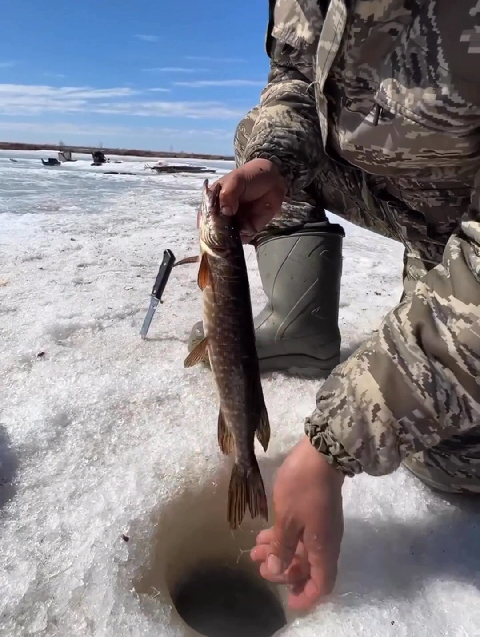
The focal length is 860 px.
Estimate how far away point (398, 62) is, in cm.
107.7
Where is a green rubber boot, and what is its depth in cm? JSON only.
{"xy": [298, 299], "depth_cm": 152.7}
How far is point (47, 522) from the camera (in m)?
1.129
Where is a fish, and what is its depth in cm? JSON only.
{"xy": [232, 355], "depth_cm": 119.9}
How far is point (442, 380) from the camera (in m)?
0.961
